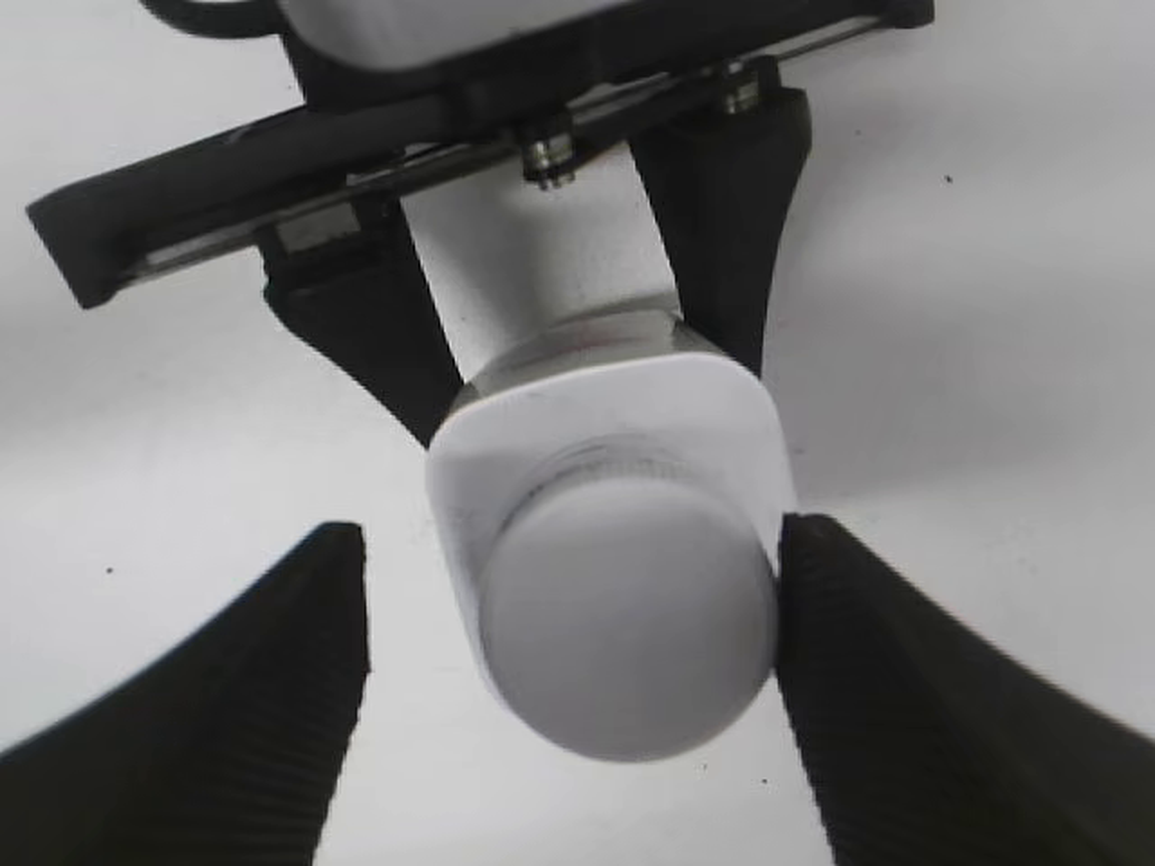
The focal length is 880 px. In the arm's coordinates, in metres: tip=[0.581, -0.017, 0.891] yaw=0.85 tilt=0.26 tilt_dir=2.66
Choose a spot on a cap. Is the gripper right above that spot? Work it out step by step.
Cap: pixel (623, 623)
Where the gripper would land: (573, 586)
Offset right in the image ≈ 0.007 m
Offset up in the image ≈ 0.000 m
Image right, in the arm's axes = (cos(yaw), sin(yaw)) = (cos(0.85), sin(0.85)) = (0.660, 0.751)
Image up, in the arm's axes = (-sin(yaw), cos(yaw)) = (-0.751, 0.660)
Move = offset right · image right + offset up · image up = 0.007 · (0.660, 0.751) + 0.000 · (-0.751, 0.660) = (0.005, 0.005) m
New position = tip + move = (0.581, -0.017) + (0.005, 0.005) = (0.586, -0.012) m
Distance to move = √(0.005² + 0.005²) = 0.007 m
Lined up (within 0.02 m)? 0.007 < 0.02, so yes
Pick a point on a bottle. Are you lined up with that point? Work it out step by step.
Bottle: pixel (605, 424)
Where the gripper would land: (573, 586)
Offset right in the image ≈ 0.005 m
Offset up in the image ≈ 0.019 m
Image right, in the arm's axes = (cos(yaw), sin(yaw)) = (cos(0.85), sin(0.85)) = (0.660, 0.751)
Image up, in the arm's axes = (-sin(yaw), cos(yaw)) = (-0.751, 0.660)
Move = offset right · image right + offset up · image up = 0.005 · (0.660, 0.751) + 0.019 · (-0.751, 0.660) = (-0.011, 0.016) m
New position = tip + move = (0.581, -0.017) + (-0.011, 0.016) = (0.570, -0.001) m
Distance to move = √((-0.011)² + 0.016²) = 0.019 m
Lined up (within 0.02 m)? 0.019 < 0.02, so yes
